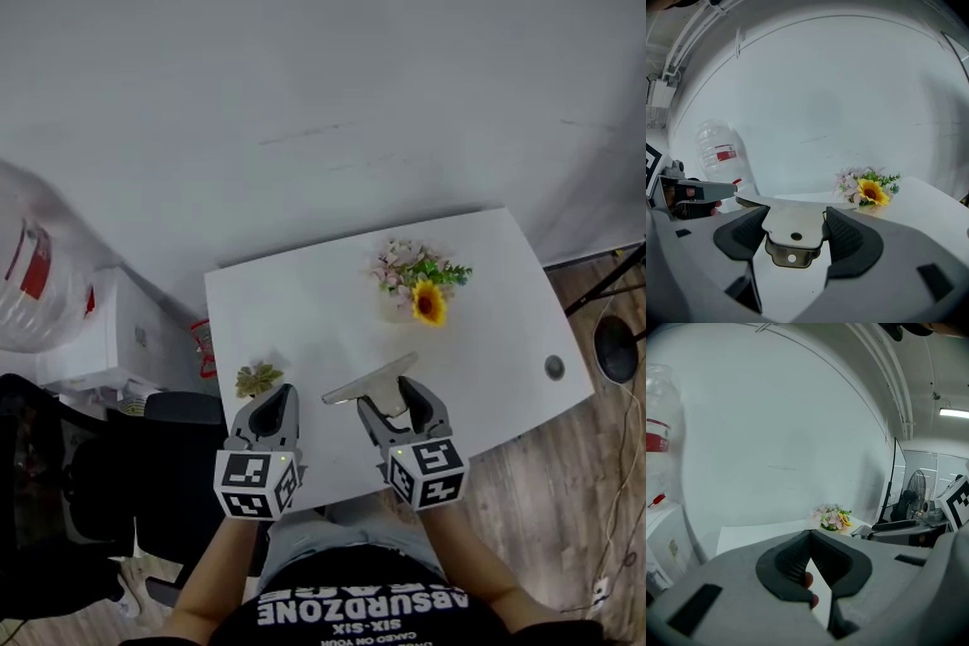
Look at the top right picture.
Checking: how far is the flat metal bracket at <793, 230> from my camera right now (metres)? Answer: It's roughly 0.071 metres from the lens.
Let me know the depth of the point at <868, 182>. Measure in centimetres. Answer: 24.4 centimetres from the camera.
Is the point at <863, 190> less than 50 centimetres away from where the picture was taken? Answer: yes
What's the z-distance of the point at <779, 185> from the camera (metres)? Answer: It's roughly 0.648 metres from the lens.
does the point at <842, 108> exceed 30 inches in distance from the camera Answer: no
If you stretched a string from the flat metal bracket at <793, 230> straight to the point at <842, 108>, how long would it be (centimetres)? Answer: roughly 59.6 centimetres
